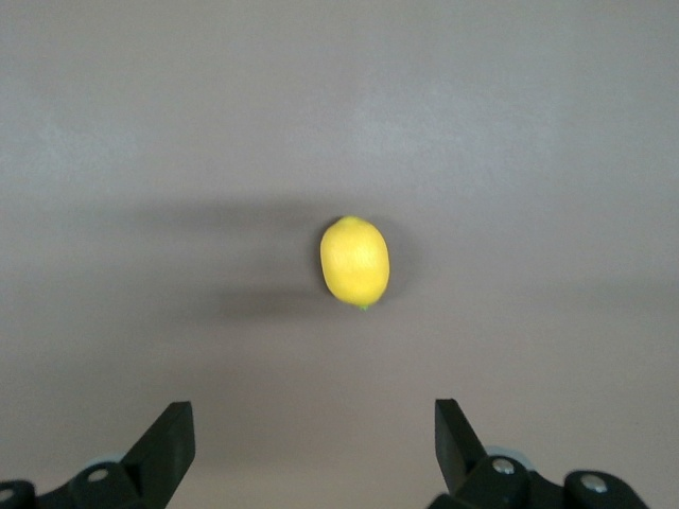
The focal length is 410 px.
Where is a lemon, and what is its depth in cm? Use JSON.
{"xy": [354, 255], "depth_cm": 34.1}
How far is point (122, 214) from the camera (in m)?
0.379
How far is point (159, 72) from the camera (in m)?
0.354
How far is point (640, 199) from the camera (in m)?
0.381
